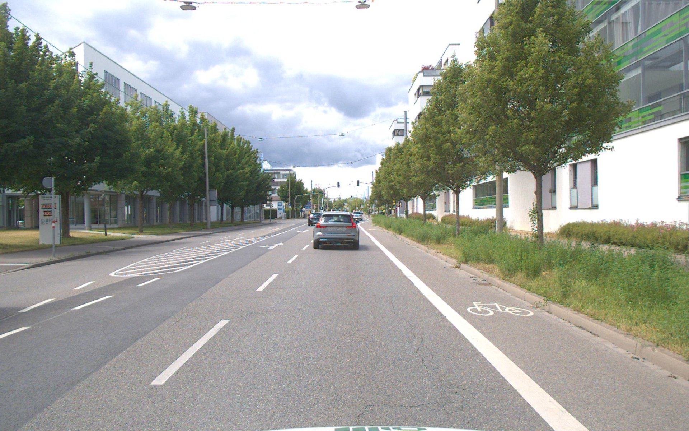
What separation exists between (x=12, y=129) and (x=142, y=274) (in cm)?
1246

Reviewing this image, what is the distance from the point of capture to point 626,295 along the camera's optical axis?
28.9ft

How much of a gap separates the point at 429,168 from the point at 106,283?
16297 millimetres

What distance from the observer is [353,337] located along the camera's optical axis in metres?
6.89

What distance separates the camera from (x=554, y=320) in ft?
27.0

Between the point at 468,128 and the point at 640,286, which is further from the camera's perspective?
the point at 468,128

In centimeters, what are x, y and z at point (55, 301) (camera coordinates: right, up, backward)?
(-538, -156, -1057)

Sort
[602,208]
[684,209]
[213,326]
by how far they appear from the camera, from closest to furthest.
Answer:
[213,326], [684,209], [602,208]

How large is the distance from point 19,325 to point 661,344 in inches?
324

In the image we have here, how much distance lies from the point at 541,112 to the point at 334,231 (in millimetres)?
10187

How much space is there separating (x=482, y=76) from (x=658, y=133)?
38.5 feet

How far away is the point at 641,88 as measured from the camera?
28.1m

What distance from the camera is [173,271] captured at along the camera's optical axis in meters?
15.2

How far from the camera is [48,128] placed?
82.5 feet

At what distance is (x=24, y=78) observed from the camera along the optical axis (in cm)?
2448

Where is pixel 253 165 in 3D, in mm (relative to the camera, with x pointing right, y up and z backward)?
(-12972, 5889, -77747)

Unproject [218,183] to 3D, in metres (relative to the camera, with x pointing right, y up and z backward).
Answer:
(-13.92, 2.84, -60.98)

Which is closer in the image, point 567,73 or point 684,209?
point 567,73

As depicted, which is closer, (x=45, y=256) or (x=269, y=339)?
(x=269, y=339)

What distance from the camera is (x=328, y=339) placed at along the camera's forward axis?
684 centimetres

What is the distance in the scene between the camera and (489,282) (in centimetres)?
1256

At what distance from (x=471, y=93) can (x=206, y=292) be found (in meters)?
8.54

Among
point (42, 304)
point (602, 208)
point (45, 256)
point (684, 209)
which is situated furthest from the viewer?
point (602, 208)
